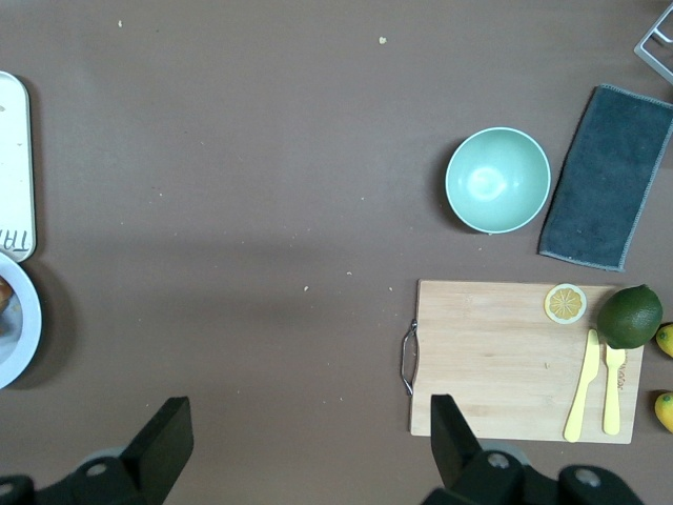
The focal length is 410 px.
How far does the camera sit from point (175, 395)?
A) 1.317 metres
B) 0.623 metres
B
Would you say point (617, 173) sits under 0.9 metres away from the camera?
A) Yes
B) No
A
